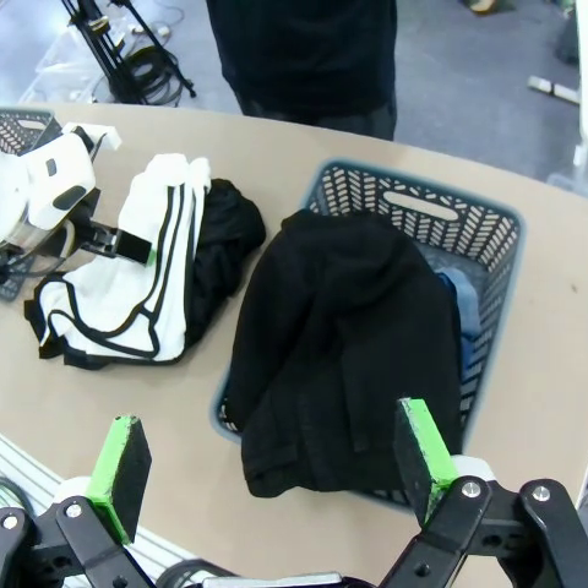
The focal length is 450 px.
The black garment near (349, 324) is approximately 191 mm in width.
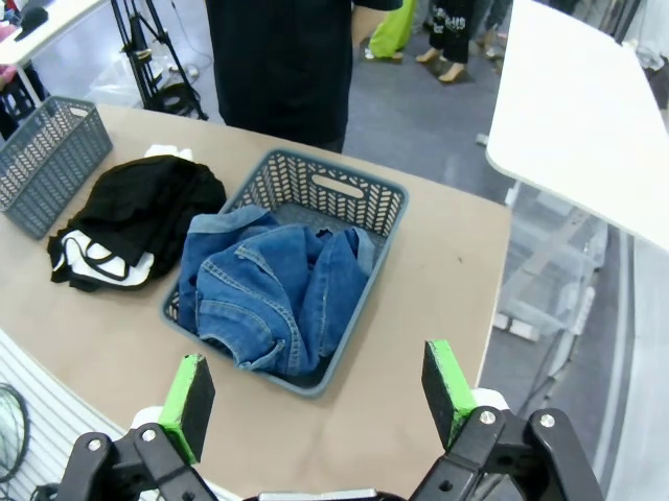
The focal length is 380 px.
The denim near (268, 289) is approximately 218 mm in width.
